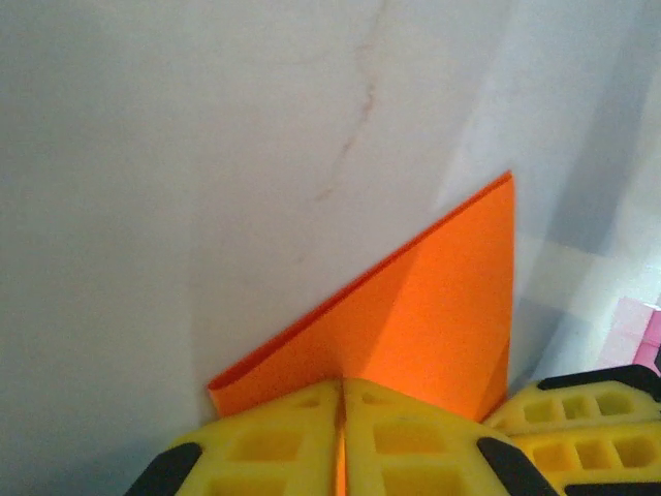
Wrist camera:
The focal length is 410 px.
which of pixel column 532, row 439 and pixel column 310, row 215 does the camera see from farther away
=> pixel column 532, row 439
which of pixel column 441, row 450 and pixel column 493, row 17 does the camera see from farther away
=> pixel column 493, row 17
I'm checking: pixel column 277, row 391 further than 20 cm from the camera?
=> No.
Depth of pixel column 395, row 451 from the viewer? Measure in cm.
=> 7.1
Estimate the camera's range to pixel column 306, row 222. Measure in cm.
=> 7.2
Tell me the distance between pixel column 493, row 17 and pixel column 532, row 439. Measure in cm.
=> 13.0
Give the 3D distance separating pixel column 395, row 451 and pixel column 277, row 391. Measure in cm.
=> 2.5
